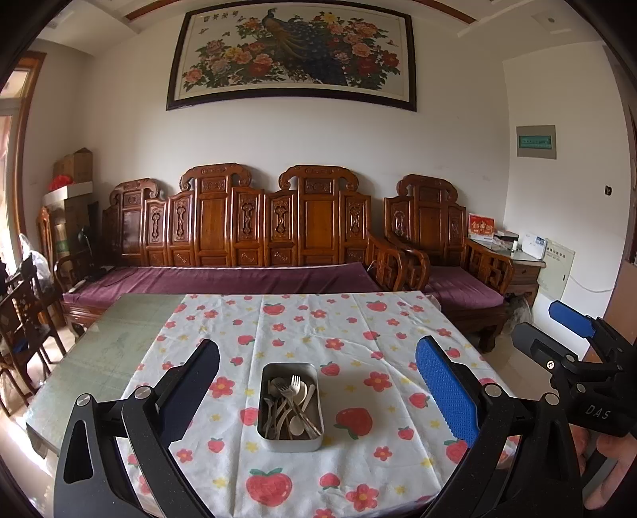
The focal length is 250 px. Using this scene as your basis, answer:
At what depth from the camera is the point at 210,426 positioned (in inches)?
15.62

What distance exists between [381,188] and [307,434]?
61.38 inches

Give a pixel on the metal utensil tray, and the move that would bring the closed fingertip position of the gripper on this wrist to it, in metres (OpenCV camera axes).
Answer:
(268,432), offset (-0.096, 0.278, 0.262)

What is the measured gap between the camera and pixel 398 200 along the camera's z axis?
158.0 cm

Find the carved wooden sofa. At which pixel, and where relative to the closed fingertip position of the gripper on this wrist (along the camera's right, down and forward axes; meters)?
(247, 222), offset (-0.454, -0.345, 1.380)

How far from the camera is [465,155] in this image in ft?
5.02

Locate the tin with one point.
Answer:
(291, 438)

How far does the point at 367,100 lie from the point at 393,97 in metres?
0.20

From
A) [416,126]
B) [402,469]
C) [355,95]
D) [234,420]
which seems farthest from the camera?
[416,126]

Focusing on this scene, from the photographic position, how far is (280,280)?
4.400ft

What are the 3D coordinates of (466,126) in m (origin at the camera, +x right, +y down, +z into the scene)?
(1.193, -1.160, 1.442)

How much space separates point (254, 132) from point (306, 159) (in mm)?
396

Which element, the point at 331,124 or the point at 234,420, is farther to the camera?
the point at 331,124

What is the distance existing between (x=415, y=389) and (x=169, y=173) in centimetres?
186.1

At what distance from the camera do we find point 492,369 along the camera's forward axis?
1.775 feet

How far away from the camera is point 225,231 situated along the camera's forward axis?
150.3cm

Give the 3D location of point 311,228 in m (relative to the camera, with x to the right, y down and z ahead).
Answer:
(-0.045, -0.270, 1.555)

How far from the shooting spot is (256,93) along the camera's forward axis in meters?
1.27

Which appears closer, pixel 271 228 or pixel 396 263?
pixel 396 263

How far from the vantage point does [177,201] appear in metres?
1.44
